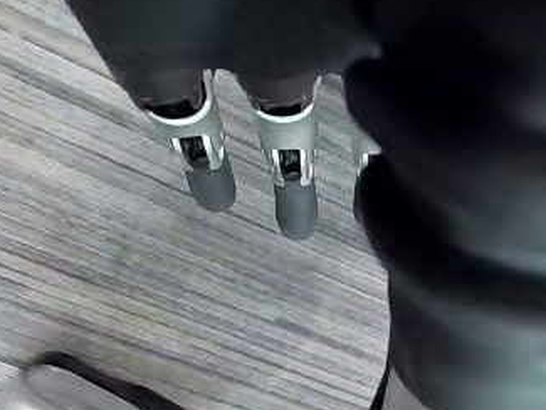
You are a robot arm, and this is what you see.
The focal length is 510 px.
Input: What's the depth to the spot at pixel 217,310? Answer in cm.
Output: About 53.0 cm.
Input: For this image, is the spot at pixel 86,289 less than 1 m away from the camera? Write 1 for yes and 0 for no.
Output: 1
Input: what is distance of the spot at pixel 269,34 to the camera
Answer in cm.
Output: About 9.4 cm.
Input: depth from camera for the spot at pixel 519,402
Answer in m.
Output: About 0.075 m.
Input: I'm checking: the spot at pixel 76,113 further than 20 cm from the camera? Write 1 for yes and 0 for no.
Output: 1
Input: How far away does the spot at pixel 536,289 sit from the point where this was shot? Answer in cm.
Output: About 6.1 cm.
